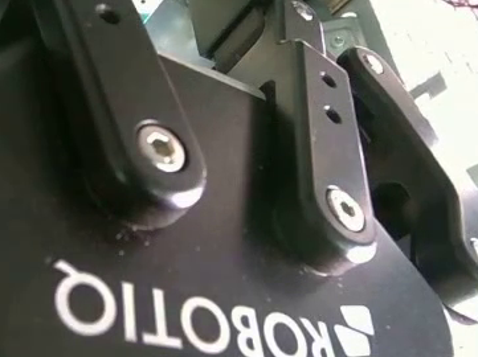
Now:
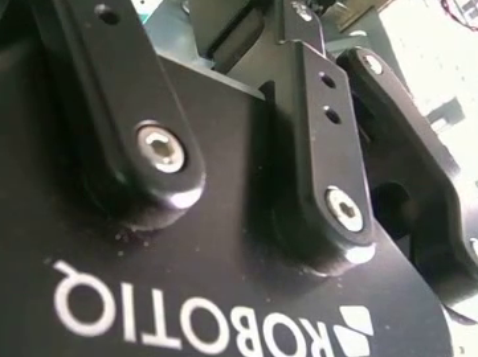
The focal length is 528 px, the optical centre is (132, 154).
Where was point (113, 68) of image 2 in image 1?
on the gripper
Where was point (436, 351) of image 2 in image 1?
on the gripper
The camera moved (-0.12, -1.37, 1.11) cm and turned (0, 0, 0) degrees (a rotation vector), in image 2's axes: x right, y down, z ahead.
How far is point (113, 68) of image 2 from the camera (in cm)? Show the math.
Same point in image 1: it moves with the camera, so can't triangulate
Depth by eye ≈ 7.8 cm
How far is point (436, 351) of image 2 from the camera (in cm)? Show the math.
Same point in image 1: it moves with the camera, so can't triangulate
Depth by eye ≈ 8.8 cm
